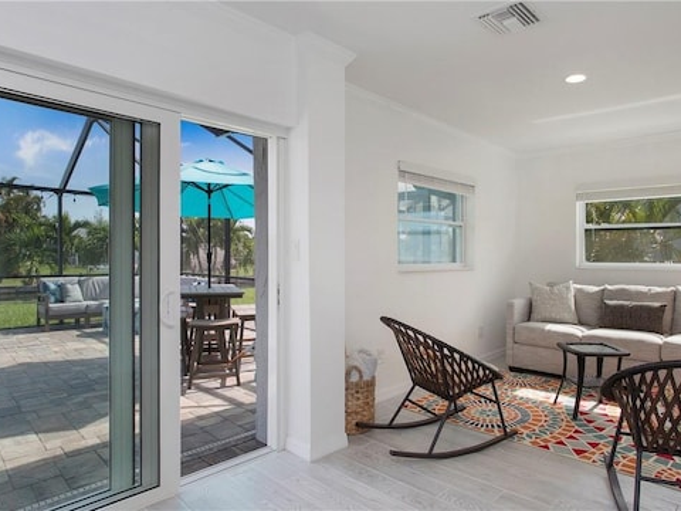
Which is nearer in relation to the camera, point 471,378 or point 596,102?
point 471,378

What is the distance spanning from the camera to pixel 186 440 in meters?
3.09

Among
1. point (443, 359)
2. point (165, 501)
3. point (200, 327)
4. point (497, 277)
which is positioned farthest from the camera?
point (497, 277)

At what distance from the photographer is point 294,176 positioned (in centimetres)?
293

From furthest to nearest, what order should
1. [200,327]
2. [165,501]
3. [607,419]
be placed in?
[200,327], [607,419], [165,501]

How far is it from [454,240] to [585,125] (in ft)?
5.43

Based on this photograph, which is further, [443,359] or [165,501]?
[443,359]

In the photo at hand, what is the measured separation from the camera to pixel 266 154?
10.2ft

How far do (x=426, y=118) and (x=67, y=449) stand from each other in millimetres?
3595

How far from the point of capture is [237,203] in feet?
16.6

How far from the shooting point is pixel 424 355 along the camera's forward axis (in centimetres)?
298

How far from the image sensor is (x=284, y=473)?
2664mm

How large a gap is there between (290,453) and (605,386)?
5.87ft

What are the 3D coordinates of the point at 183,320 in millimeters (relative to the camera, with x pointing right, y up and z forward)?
(-1372, -568, 4340)

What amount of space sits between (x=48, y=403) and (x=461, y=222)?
3954 millimetres

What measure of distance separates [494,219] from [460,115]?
1.56 m

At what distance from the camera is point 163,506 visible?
235 cm

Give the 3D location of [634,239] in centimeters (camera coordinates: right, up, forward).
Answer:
(322, 18, 509)

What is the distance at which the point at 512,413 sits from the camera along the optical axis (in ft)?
11.7

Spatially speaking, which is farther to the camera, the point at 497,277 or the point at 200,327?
the point at 497,277

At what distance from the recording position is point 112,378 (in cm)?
230

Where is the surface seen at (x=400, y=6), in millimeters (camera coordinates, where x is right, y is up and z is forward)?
(311, 1269, 2447)

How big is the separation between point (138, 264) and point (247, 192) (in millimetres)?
2729
